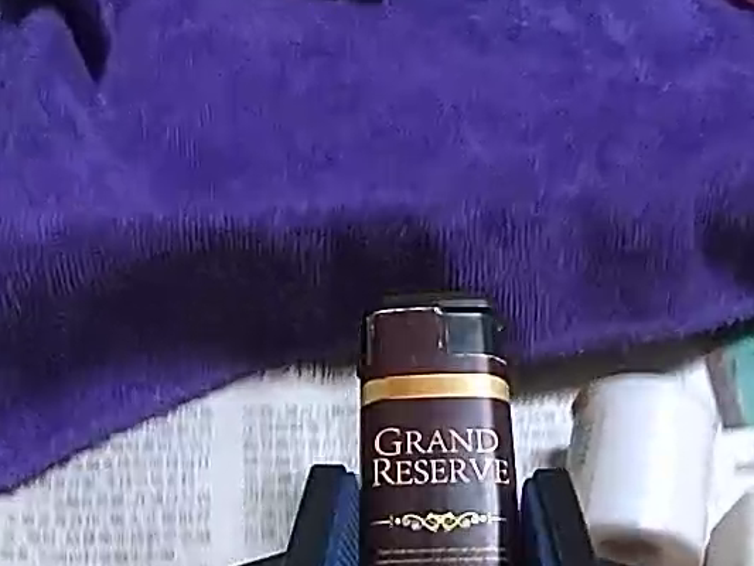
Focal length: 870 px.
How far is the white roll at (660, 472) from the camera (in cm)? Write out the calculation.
True size ≈ 2.8 cm
Opposite edges: (566, 464), (714, 478)
Size in pixels = sqrt((714 - 566)^2 + (478 - 464)^2) = 149 px
Distance from the camera = focal length * true size / size in pixels = 870 * 2.8 / 149 = 16.3 cm
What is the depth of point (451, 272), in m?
0.170
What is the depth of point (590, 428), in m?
0.161
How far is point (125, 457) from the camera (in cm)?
16.6
